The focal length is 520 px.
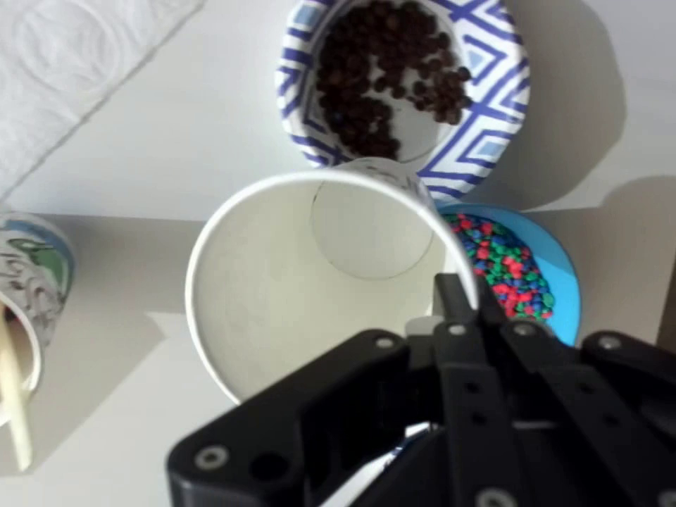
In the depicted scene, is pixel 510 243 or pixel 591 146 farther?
pixel 591 146

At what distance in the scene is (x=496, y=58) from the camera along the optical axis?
0.32 m

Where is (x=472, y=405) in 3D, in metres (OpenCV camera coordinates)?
(0.024, 0.027, 0.091)

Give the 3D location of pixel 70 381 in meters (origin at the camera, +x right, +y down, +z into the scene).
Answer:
(-0.180, 0.087, 0.360)

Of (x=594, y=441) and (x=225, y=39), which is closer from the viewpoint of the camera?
(x=594, y=441)

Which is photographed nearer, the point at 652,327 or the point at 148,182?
the point at 148,182

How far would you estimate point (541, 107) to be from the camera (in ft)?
1.16

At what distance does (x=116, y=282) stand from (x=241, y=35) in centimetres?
17.3

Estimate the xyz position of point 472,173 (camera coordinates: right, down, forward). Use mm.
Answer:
(85, -51, 324)

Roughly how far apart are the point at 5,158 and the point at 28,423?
0.16 meters

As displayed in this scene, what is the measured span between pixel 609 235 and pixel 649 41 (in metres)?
0.14

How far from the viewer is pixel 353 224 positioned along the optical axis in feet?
0.82

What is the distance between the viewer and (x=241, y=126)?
1.054 ft

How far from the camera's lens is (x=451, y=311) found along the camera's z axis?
0.14m

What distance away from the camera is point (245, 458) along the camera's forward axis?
86mm

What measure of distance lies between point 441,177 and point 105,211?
211 mm

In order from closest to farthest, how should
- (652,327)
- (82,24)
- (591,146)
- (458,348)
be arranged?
1. (458,348)
2. (82,24)
3. (591,146)
4. (652,327)

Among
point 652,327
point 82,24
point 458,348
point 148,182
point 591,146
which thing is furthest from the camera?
point 652,327

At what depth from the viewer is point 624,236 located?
0.41 meters

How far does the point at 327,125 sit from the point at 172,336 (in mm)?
178

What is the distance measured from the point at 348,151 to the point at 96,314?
0.643 feet

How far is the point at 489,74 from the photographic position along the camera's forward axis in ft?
1.06

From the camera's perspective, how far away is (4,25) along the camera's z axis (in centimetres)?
27.9
